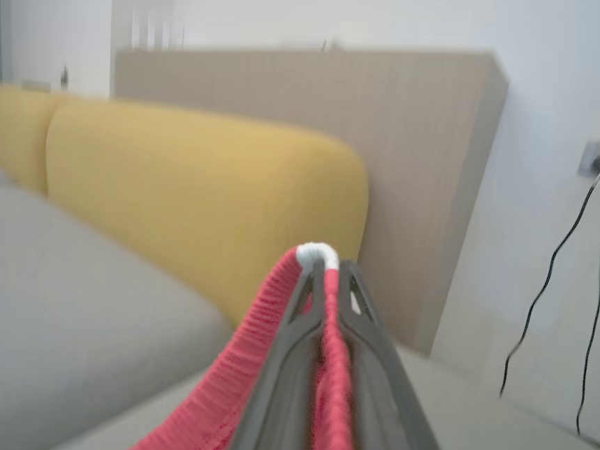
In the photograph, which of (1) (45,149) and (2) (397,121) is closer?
(2) (397,121)

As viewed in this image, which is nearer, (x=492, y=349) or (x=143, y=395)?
(x=143, y=395)

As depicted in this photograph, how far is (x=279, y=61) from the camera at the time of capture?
95.2cm

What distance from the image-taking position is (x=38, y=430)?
1.288 ft

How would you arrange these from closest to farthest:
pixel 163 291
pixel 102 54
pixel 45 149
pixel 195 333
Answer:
1. pixel 195 333
2. pixel 163 291
3. pixel 45 149
4. pixel 102 54

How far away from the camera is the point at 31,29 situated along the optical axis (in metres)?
2.048

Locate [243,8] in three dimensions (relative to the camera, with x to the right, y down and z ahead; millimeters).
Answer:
(-211, -818, 1344)

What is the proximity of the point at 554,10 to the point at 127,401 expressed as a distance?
1134 mm

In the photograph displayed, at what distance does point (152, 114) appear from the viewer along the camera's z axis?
0.914 meters

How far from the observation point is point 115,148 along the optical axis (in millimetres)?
945

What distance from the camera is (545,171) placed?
780mm

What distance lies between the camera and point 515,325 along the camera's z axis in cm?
85.0

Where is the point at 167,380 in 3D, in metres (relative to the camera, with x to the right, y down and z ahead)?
(-0.199, 0.234, 0.515)

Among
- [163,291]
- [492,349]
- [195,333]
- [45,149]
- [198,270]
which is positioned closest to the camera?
[195,333]

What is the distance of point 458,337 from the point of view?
0.950m

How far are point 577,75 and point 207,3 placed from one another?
53.99 inches

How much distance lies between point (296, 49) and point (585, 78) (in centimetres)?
68.7

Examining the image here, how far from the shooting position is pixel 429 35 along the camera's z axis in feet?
3.046

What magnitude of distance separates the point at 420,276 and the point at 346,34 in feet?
2.623

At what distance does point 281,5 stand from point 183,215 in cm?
89.7

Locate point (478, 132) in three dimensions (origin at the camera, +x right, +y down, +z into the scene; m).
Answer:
(0.381, -0.198, 0.707)

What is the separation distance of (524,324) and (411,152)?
21.82 inches

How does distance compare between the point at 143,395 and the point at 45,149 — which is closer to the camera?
the point at 143,395
